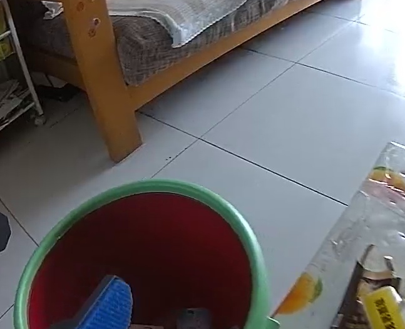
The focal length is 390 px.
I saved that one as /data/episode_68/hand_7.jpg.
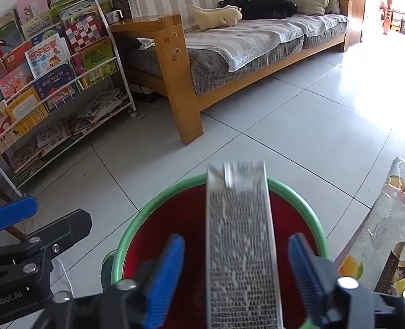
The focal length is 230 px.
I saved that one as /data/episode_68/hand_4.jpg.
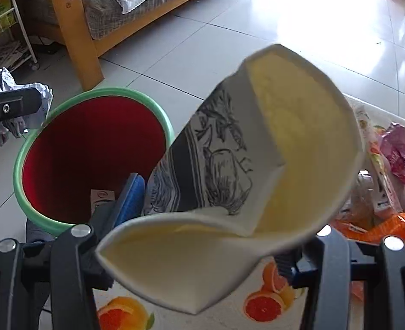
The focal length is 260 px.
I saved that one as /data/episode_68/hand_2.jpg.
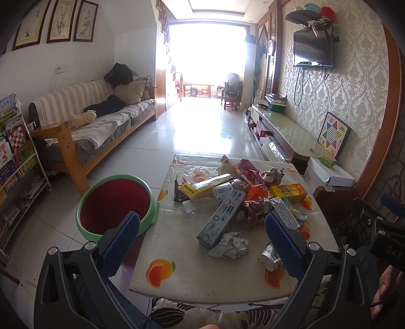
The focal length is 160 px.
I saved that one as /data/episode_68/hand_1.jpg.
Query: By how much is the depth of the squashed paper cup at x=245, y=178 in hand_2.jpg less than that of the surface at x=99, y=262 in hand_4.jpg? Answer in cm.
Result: 67.2 cm
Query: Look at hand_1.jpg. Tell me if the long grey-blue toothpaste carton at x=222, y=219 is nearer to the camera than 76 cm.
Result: Yes
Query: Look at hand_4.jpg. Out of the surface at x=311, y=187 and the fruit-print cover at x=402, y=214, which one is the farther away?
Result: The surface at x=311, y=187
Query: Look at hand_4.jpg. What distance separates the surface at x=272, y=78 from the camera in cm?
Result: 144.2 cm
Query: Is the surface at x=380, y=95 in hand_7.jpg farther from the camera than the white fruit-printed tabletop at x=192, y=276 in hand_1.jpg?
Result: Yes
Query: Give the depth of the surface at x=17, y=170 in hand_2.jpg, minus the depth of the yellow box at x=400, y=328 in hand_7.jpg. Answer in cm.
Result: 7.2 cm
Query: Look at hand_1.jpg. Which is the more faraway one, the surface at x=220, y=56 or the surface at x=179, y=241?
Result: The surface at x=220, y=56
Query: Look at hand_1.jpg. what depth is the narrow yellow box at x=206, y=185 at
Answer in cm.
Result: 41.8 cm
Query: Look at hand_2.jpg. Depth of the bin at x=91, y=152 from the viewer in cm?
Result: 46.2 cm
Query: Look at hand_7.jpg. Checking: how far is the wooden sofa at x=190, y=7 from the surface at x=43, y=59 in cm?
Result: 66.5 cm
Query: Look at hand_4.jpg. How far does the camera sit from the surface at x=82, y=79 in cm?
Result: 106.4 cm
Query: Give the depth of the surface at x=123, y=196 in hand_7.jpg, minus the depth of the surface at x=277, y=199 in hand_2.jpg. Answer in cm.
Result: 34.1 cm
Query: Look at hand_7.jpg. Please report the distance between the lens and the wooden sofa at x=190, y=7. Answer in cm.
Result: 112.8 cm
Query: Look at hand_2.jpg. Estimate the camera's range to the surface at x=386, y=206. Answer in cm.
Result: 23.9 cm
